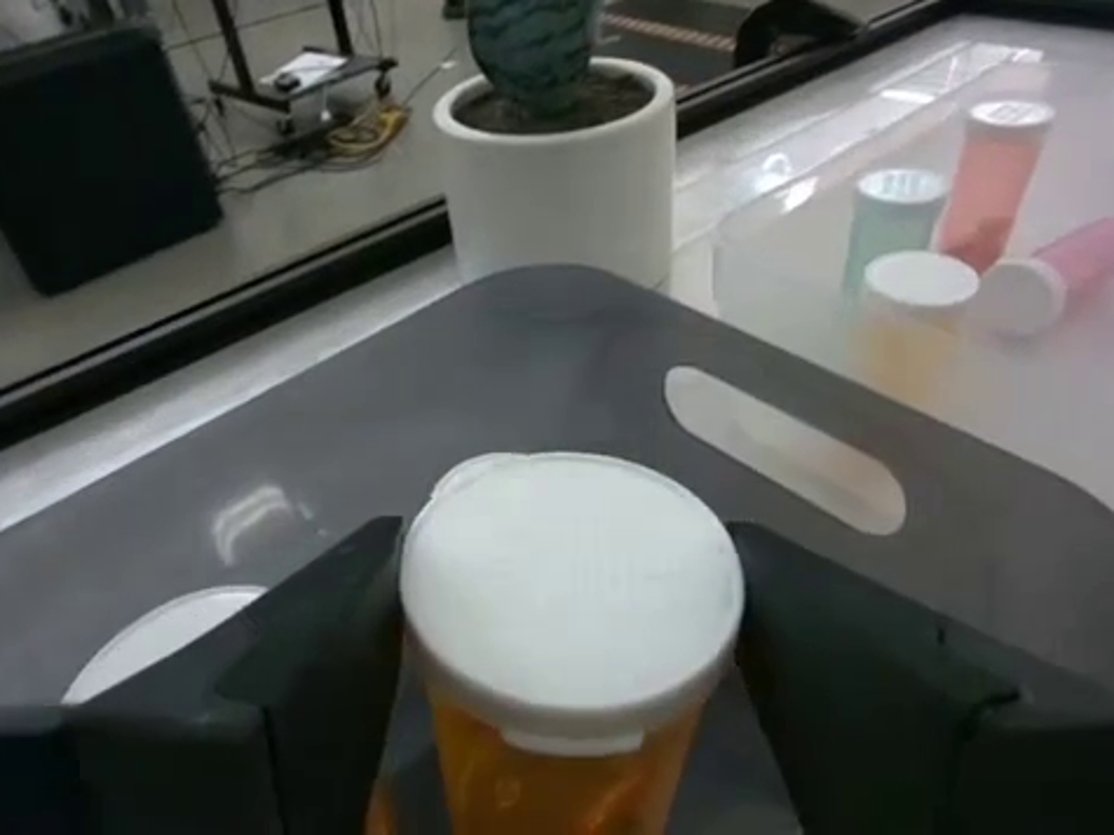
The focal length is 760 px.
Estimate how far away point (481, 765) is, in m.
0.095
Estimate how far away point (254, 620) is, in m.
0.074
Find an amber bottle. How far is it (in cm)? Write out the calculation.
Position in the image: (552, 742)
Endpoints: (409, 643), (735, 643)
Span in pixels = 735 - 409 = 326 px
True span ≈ 3.9 cm
Distance from the camera = focal length × true span / span in pixels = 760 × 3.9 / 326 = 9.1 cm
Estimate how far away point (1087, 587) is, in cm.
18.6
